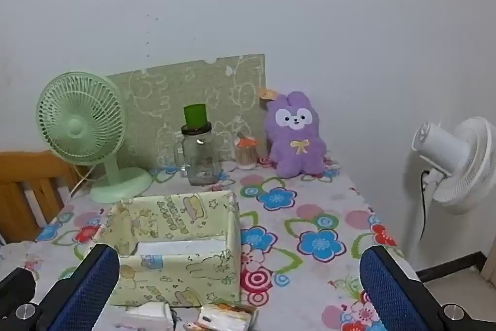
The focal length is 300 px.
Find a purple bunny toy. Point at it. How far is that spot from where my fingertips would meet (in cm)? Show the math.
Where the fingertips would meet: at (241, 245), depth ≈ 12.9 cm
Purple bunny toy: at (298, 149), depth ≈ 67.4 cm
Forward = object depth - fingertip depth = 67.4 - 12.9 = 54.5 cm
Right of the fingertips ≈ 13.7 cm
Down from the fingertips ≈ -6.9 cm
Total distance = √(forward² + right² + down²) = √(54.5² + 13.7² + (-6.9)²) = 56.6 cm
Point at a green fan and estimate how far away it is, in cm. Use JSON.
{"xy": [81, 114], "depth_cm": 54.3}
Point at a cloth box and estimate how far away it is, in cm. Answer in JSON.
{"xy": [177, 245], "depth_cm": 47.5}
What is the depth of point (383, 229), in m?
0.468
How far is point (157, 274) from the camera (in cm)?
33.7
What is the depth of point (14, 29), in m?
0.643
